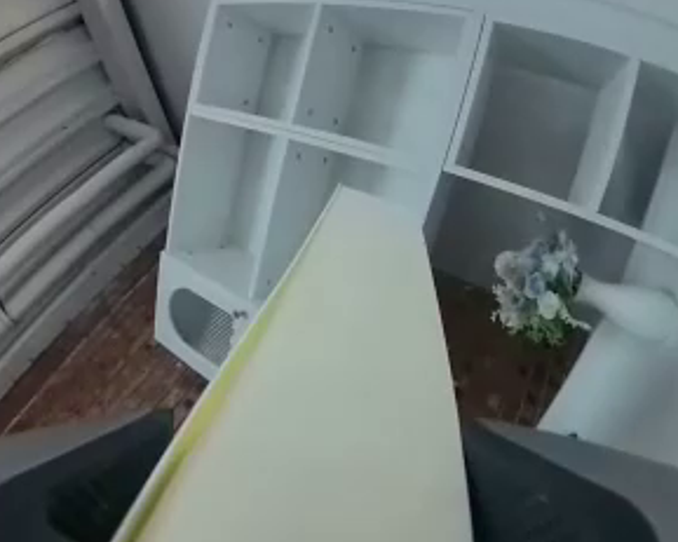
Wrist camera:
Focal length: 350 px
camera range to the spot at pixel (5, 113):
98 centimetres
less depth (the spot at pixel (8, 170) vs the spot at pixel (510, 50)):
the spot at pixel (510, 50)
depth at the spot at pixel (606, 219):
48 centimetres
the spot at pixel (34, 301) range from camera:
108 centimetres
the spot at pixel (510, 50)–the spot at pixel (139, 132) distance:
146 centimetres
